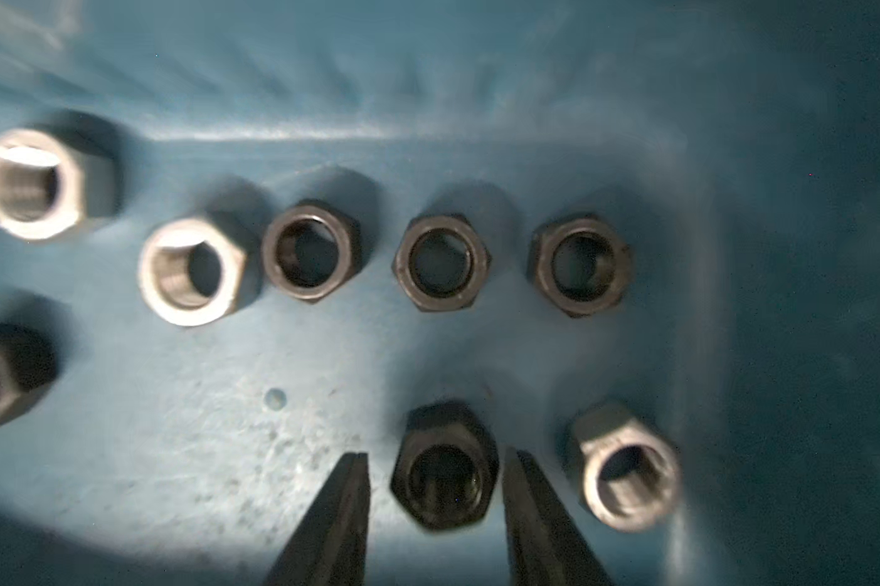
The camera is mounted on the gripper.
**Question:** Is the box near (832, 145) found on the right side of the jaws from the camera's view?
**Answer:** Yes.

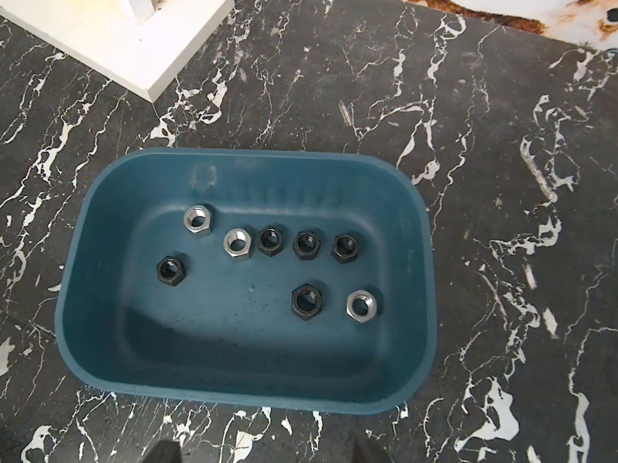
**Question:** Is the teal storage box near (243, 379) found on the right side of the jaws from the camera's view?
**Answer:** No.

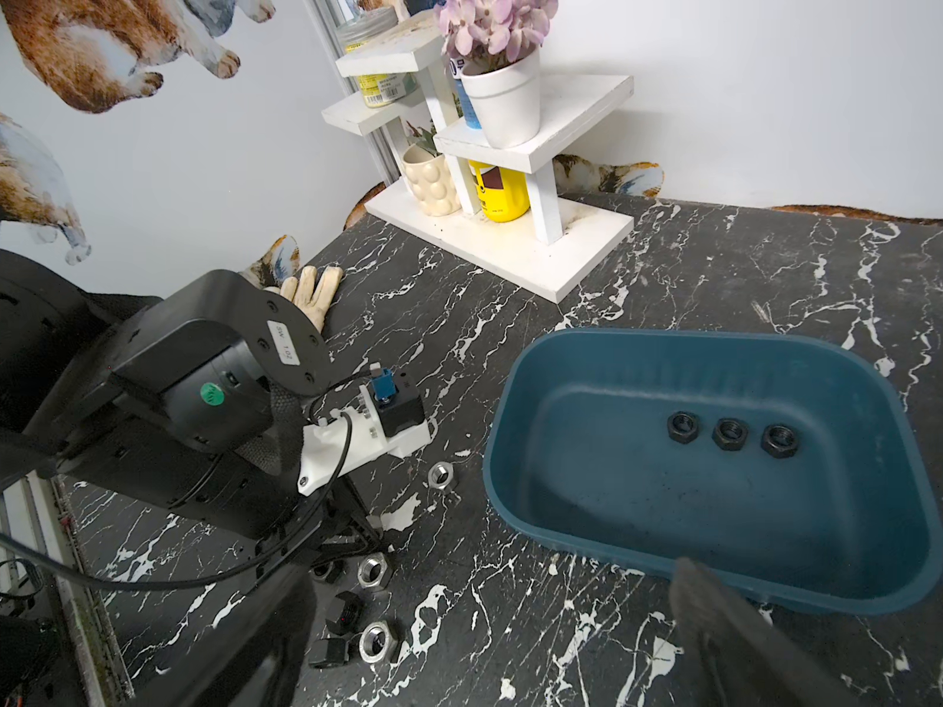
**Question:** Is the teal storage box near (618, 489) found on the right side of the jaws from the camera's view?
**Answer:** Yes.

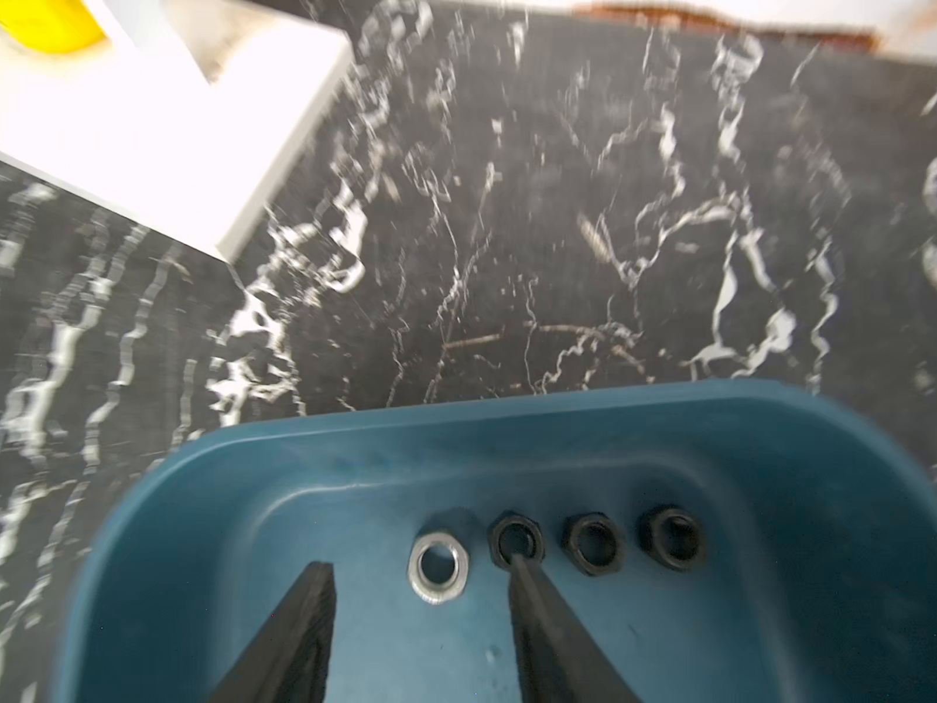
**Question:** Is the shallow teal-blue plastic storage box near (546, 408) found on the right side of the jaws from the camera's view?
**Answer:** Yes.

